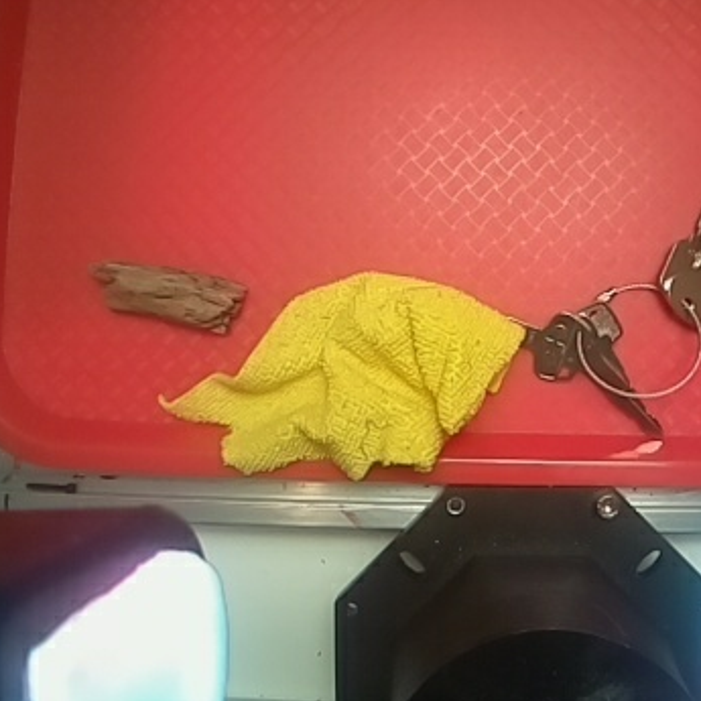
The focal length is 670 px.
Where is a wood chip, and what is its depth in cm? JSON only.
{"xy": [169, 297], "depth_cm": 28.1}
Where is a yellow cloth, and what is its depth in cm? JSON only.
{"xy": [362, 374], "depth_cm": 26.3}
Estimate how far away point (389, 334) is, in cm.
26.2
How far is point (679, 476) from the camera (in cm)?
26.1
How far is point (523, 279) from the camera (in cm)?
28.4
